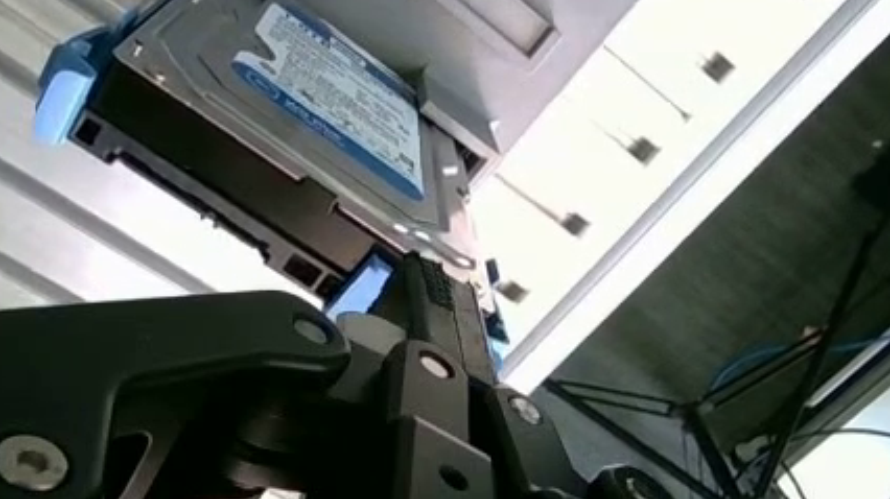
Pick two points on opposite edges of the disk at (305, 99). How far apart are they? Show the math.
Physical size ≈ 9.4 cm
Opposite edges: (166, 4), (463, 206)
Size in pixels = √((463 - 166)² + (206 - 4)²) = 359 px
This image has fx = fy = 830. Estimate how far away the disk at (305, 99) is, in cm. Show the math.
Depth = focal length · physical size / size in pixels = 830 · 9.4 / 359 = 21.7 cm
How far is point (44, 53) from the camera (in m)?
0.31
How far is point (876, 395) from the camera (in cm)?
122.5
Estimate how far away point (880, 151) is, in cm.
117.3
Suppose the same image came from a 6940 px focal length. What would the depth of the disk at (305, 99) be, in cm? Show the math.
Depth = focal length · physical size / size in pixels = 6940 · 9.4 / 359 = 181.7 cm
